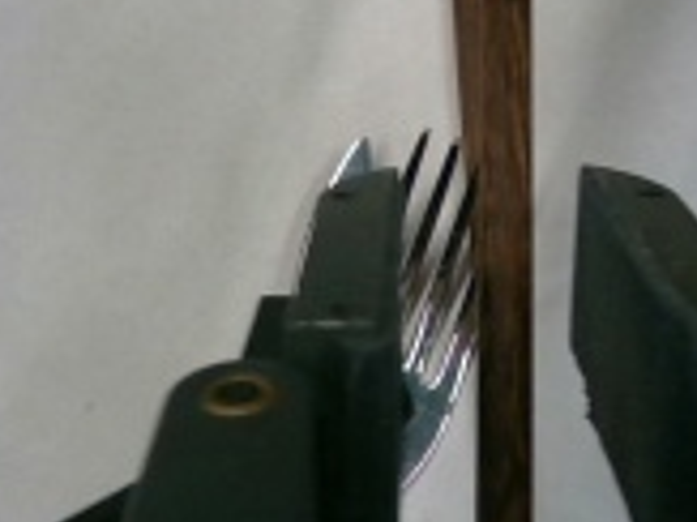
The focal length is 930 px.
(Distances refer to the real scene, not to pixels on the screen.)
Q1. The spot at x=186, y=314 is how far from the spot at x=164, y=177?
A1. 2.6 cm

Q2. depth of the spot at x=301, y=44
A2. 18.1 cm

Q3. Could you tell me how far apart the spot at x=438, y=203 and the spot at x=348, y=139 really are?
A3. 2.1 cm

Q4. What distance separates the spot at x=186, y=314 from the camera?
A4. 17.3 cm

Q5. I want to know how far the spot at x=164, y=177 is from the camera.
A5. 17.8 cm

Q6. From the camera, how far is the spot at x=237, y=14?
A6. 18.3 cm

